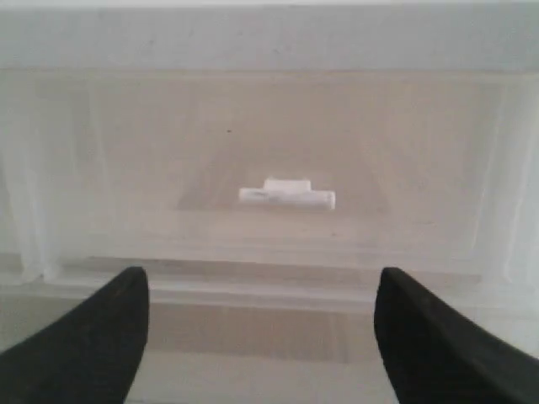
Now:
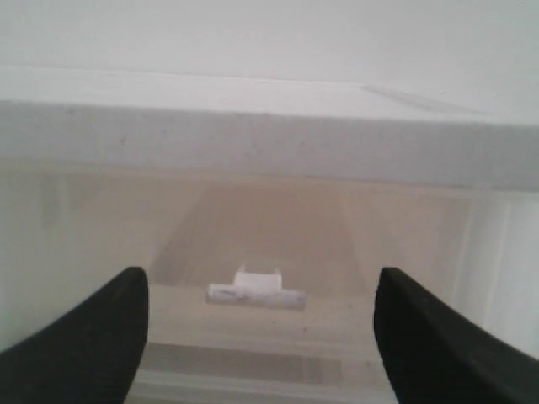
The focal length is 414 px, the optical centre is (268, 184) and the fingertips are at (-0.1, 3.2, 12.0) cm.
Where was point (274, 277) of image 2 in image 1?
[303, 182]
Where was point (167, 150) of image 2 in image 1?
[195, 50]
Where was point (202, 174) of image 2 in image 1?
[231, 76]
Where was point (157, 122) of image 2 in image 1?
[184, 21]
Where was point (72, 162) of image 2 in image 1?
[102, 69]
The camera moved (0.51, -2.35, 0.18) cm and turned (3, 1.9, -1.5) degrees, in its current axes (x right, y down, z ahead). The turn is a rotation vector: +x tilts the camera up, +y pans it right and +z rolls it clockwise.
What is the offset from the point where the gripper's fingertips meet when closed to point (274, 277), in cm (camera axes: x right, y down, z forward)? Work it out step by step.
Same point in image 1: (303, 182)
Lens distortion: small
With the camera's turn undone = (303, 182) rotated by (-3, -1.9, 1.5) degrees = (289, 204)
Parallax in y = 204 - 277 = -73 px
Pixels from centre = 204 - 184 = 20 px
Depth = (focal length * move down - pixels from centre * move ahead) / parallax = (414 * (-2.35) - 20 * 0.18) / (-73) = (-972.9 - 3.6) / (-73) = -976.5 / (-73) = 13.4 cm
Right of the camera = (x - centre x) * depth / focal length = (274 - 268) * 13.4 / 414 = 0.2 cm
Down from the camera = (y - centre y) * depth / focal length = (277 - 184) * 13.4 / 414 = 3.0 cm
From the fingertips = (right, down, depth) - fingertips = (0.2, 3.0, 13.4) - (-0.1, 3.2, 12.0) = (0.3, -0.2, 1.4) cm
Between the fingers? maybe
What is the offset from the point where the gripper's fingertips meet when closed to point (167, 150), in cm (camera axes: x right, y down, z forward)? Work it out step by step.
Same point in image 1: (195, 50)
Lens distortion: small
With the camera's turn undone = (195, 50) rotated by (-3, -1.9, 1.5) degrees = (185, 71)
Parallax in y = 71 - 150 = -79 px
Pixels from centre = 71 - 184 = -113 px
Depth = (focal length * move down - pixels from centre * move ahead) / parallax = (414 * (-2.35) - (-113) * 0.18) / (-79) = (-972.9 - (-20.34)) / (-79) = -952.56 / (-79) = 12.1 cm
Right of the camera = (x - centre x) * depth / focal length = (167 - 268) * 12.1 / 414 = -3.0 cm
Down from the camera = (y - centre y) * depth / focal length = (150 - 184) * 12.1 / 414 = -1.0 cm
From the fingertips = (right, down, depth) - fingertips = (-3.0, -1.0, 12.1) - (-0.1, 3.2, 12.0) = (-2.9, -4.2, 0.1) cm
Between the fingers? no
